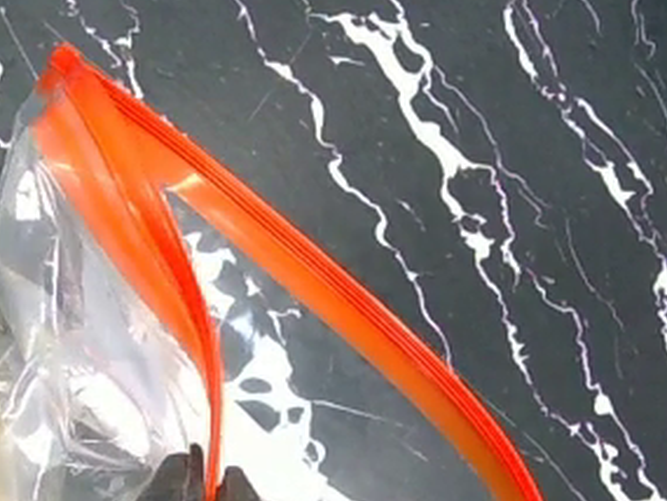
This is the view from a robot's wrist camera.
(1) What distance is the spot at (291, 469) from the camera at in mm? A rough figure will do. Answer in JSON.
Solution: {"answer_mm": 256}
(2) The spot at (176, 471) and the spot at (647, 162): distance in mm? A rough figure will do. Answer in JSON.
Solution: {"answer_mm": 265}
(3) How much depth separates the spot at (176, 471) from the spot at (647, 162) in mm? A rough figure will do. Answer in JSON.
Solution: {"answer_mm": 219}
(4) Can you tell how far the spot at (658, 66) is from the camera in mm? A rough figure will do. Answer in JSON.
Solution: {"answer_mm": 367}
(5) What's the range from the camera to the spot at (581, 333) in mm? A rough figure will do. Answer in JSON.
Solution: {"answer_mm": 319}
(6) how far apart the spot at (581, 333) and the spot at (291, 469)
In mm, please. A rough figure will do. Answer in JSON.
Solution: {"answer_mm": 118}
